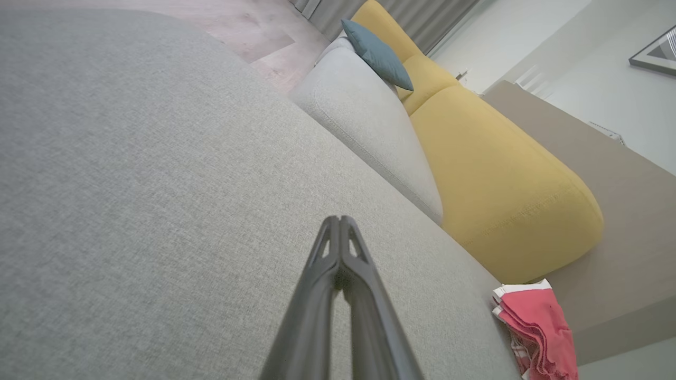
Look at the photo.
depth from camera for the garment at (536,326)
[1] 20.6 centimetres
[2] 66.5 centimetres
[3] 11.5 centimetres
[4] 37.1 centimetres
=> [4]
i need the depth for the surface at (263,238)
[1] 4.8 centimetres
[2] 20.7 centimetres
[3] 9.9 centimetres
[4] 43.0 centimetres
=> [2]
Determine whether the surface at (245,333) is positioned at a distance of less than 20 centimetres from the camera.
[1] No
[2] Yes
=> [2]
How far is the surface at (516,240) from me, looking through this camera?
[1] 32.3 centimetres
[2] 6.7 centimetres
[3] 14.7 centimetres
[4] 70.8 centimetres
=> [4]
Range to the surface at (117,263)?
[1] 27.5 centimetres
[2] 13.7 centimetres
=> [2]
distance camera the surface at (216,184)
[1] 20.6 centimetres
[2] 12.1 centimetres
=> [1]
